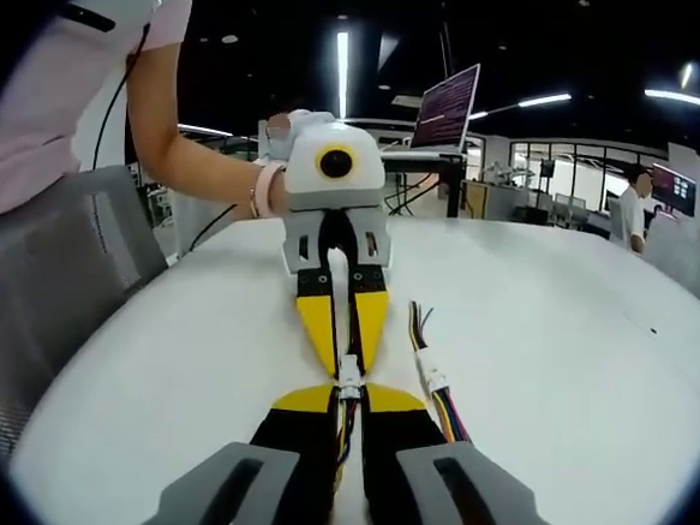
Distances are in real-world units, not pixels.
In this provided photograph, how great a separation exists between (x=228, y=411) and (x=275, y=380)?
35mm

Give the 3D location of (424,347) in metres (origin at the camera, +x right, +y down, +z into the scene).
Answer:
(0.049, 0.055, 0.155)

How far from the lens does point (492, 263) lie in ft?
1.01

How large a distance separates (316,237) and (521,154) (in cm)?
713.2

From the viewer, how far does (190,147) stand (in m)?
0.28

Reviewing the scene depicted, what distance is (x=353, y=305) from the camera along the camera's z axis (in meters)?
0.16

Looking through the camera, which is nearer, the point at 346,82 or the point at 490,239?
the point at 490,239

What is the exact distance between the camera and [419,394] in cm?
12.2

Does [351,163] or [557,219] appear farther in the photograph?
[557,219]

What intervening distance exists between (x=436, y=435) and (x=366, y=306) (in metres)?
0.10

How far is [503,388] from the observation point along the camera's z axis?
0.388ft

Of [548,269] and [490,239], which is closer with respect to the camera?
[548,269]

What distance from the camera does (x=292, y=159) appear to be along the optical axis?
0.17 m

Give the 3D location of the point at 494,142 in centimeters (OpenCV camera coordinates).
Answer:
(364.0, -308.6, 517.7)

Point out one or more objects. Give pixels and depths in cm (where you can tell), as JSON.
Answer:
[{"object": "white JST connector", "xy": [350, 370], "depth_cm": 13.2}, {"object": "spare cable", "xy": [432, 377]}]

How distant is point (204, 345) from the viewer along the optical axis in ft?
0.51

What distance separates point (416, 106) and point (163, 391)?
6.21m

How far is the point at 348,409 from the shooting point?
112 millimetres
